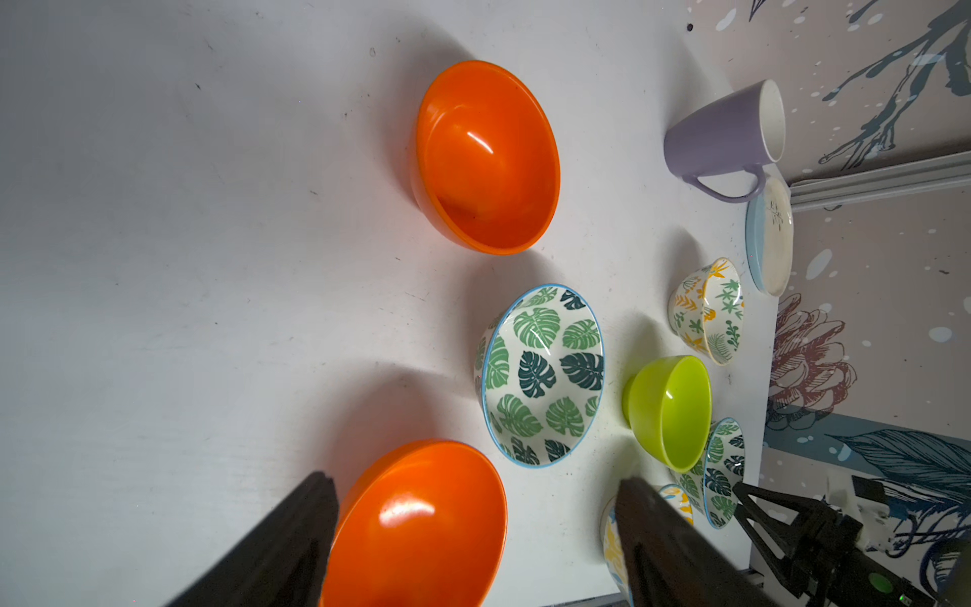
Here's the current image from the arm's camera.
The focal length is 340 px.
the top leaf bowl seen at (537, 376) separation from fingertips: 7.9 inches
L/R offset from the jaws to the glossy orange round bowl seen at (420, 540): left 1.6 inches
sideways move to the lime green bowl seen at (675, 403): right 8.8 inches
distance camera to the lime green bowl seen at (675, 403): 15.3 inches
in-hand camera vertical offset from the tool axis to the glossy orange round bowl seen at (420, 540): down 5.9 inches
